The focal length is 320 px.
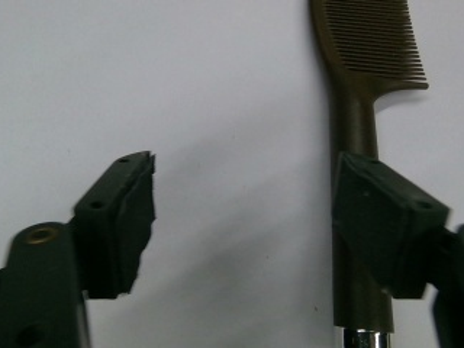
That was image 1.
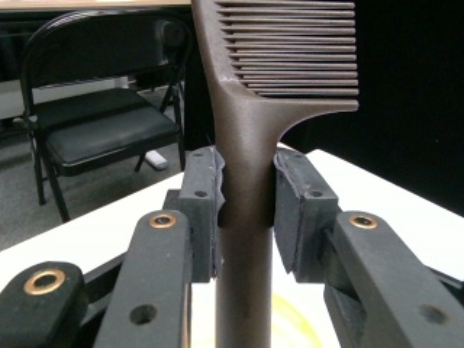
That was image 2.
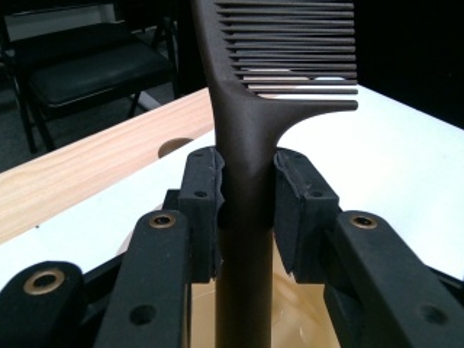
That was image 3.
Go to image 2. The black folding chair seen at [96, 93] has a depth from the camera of 1.141 m.
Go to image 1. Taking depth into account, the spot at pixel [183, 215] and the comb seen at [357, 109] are 0.089 m apart.
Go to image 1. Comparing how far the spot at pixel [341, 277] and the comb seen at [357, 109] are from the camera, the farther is the comb seen at [357, 109].
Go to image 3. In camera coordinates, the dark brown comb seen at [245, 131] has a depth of 0.101 m.
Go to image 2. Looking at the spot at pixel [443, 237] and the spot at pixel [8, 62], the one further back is the spot at pixel [8, 62].
